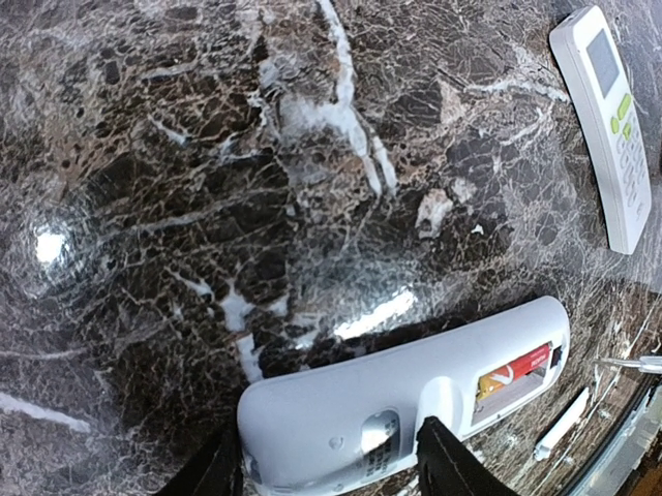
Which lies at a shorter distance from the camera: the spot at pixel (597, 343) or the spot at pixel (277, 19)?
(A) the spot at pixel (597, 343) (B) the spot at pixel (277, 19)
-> (B)
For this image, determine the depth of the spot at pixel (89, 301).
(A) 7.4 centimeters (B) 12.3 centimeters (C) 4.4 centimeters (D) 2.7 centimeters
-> (A)
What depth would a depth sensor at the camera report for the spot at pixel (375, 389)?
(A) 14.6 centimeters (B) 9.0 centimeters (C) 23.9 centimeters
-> (B)
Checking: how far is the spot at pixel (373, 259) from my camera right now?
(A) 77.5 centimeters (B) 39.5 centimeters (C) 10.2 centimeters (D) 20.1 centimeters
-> (C)
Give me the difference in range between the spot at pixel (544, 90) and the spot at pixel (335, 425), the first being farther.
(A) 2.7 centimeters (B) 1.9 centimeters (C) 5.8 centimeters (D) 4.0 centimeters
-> (D)
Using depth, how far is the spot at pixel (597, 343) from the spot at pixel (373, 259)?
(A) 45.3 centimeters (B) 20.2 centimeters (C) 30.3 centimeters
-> (B)
